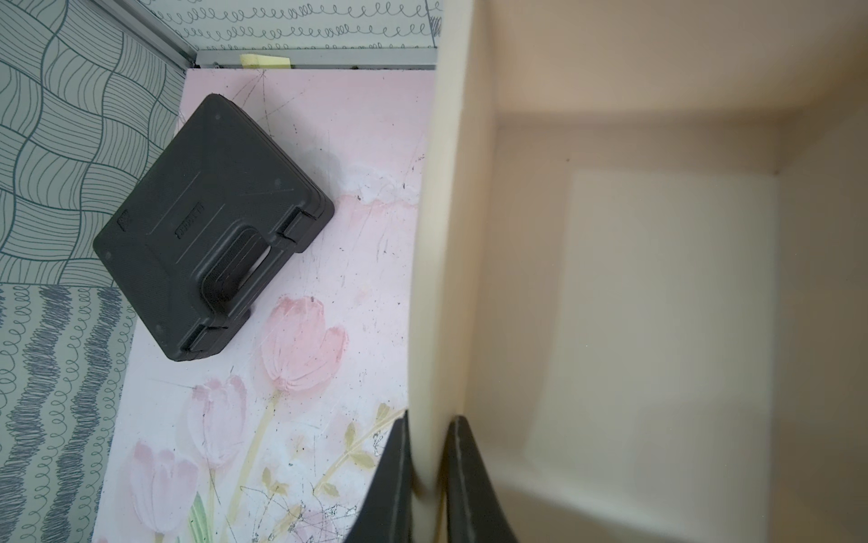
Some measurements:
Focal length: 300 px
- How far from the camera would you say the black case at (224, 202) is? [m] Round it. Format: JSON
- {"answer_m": 0.33}
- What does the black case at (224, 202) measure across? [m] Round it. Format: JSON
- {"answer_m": 0.23}
